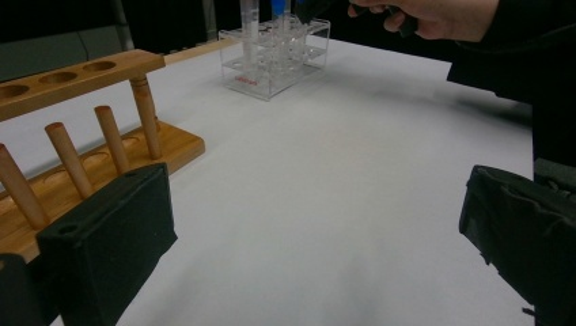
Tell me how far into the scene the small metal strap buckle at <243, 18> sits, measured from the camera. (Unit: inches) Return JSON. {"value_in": null}
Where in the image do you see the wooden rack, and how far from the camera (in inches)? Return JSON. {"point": [68, 151], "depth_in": 7.2}
